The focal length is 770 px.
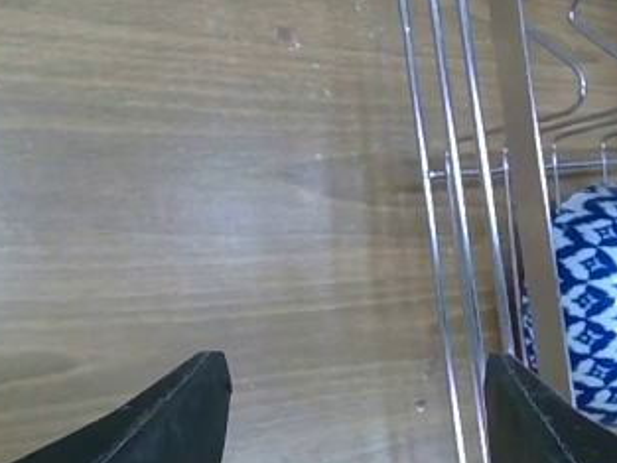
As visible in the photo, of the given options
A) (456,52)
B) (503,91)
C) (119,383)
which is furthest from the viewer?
(456,52)

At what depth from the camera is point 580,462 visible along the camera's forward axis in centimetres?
8.7

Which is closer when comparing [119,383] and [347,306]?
[119,383]

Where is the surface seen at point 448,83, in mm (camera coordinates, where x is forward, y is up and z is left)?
(328, 63, -60)

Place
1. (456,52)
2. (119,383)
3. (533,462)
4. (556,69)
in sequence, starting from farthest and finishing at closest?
(556,69) → (456,52) → (119,383) → (533,462)

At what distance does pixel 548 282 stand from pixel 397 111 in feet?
0.440

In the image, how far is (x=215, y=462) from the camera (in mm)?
139

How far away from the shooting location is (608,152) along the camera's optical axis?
39.5 cm

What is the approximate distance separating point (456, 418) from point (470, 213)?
9.4 centimetres

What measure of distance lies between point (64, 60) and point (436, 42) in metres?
0.139

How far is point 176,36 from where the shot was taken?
304 mm

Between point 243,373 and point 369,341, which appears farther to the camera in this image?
point 369,341

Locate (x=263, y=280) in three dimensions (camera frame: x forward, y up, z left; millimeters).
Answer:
(308, -20, 17)

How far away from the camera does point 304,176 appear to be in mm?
320

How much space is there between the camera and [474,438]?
34.2 centimetres

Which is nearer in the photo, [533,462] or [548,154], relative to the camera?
[533,462]

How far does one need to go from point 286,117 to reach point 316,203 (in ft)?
0.122

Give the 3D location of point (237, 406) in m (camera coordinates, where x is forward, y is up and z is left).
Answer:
(0.298, -0.068, 0.027)

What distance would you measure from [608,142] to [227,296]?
0.731ft

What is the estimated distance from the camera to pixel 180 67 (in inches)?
11.93

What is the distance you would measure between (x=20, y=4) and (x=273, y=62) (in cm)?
9.4

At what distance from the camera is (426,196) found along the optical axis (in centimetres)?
34.3

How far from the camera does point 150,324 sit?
0.288 meters
